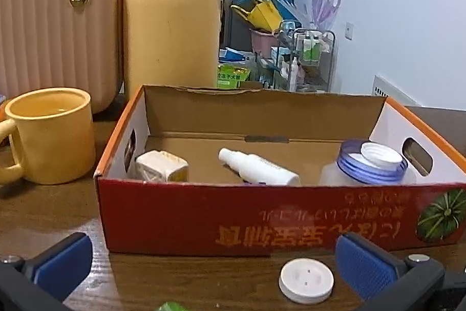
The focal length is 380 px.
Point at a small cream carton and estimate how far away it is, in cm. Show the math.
Location: (161, 166)
Endpoints: (136, 165), (188, 169)
Size in pixels = sqrt((188 - 136)^2 + (169 - 165)^2) = 52 px
Actual size: about 4.7 cm
Distance from the camera = focal length * actual size / size in pixels = 380 * 4.7 / 52 = 34.3 cm
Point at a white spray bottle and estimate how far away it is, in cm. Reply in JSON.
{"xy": [258, 166], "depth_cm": 37.8}
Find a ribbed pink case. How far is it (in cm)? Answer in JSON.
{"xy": [22, 30], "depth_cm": 46.0}
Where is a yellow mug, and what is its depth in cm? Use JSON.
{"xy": [48, 136], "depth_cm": 35.2}
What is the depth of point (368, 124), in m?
0.49
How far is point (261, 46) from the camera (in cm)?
273.1
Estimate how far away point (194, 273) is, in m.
0.28
